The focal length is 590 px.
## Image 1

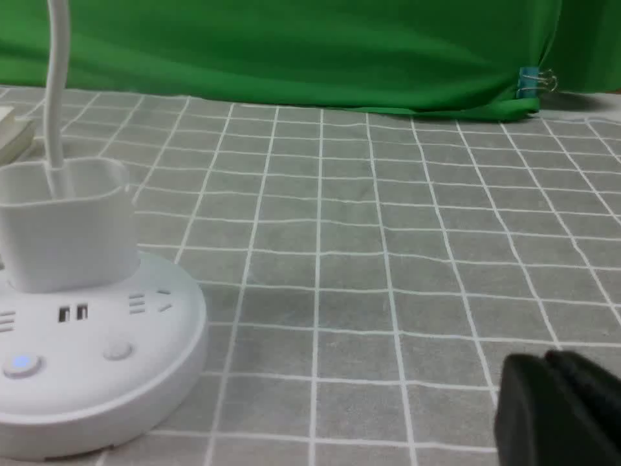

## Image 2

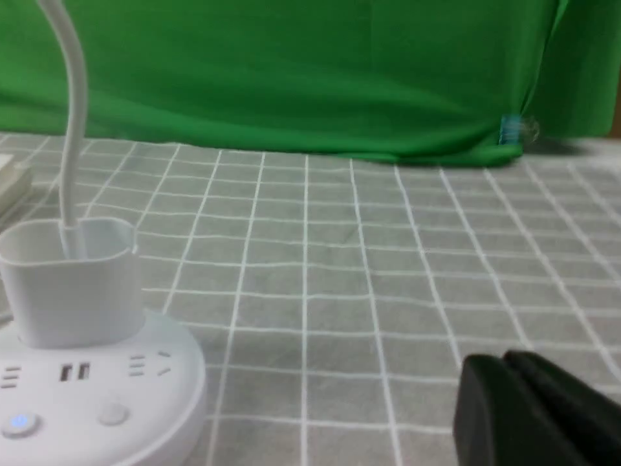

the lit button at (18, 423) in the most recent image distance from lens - 26.1 centimetres
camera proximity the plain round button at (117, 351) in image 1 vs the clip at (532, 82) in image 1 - The plain round button
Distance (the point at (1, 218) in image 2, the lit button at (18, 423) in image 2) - 25.9 centimetres
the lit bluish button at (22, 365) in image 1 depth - 26.6 centimetres
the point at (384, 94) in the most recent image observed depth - 61.8 centimetres
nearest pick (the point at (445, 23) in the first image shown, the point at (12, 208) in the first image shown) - The point at (12, 208) in the first image shown
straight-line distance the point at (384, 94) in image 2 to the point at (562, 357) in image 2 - 33.2 centimetres
